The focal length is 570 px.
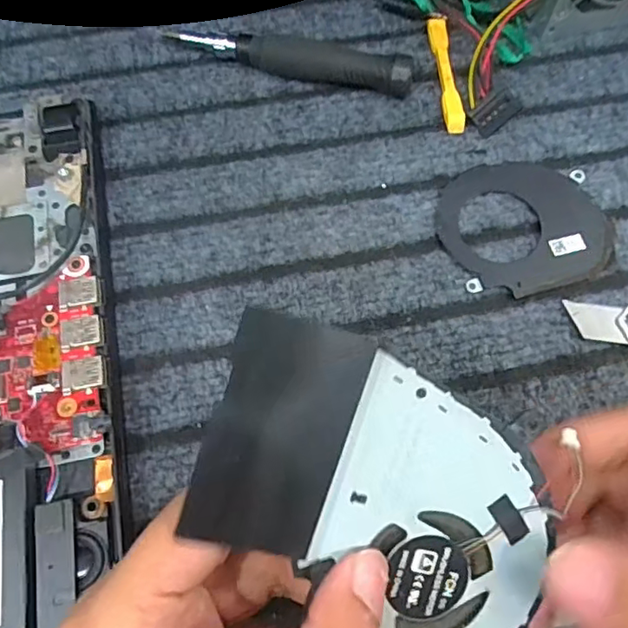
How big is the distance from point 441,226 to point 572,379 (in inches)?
3.69

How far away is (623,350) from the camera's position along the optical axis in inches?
10.19

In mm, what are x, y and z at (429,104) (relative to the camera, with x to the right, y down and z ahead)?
(64, -116, 314)

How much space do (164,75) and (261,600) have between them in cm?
27.7

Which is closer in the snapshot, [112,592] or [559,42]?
[112,592]

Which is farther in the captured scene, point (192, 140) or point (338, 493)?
point (192, 140)

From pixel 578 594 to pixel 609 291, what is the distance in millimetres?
165

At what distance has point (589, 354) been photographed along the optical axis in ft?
0.850

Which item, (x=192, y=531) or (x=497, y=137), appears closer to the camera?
(x=192, y=531)

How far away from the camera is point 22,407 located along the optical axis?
23.3 cm

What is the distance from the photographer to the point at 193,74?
1.061ft

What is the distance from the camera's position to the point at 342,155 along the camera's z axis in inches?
11.85

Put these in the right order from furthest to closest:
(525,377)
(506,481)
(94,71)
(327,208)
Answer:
(94,71) > (327,208) > (525,377) > (506,481)

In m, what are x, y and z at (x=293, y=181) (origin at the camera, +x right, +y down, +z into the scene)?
(-0.011, -0.069, 0.295)

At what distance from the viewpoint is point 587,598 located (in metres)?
0.147

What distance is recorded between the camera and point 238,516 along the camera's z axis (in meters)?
0.151

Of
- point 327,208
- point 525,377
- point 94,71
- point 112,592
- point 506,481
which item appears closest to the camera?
point 112,592

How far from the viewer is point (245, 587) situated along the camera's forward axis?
0.177 meters

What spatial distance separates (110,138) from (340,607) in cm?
26.1

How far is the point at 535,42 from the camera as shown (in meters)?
0.331

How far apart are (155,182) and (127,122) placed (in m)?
0.044

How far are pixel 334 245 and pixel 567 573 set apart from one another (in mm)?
176

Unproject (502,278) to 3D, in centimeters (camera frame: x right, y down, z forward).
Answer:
(9.0, -1.7, 27.2)
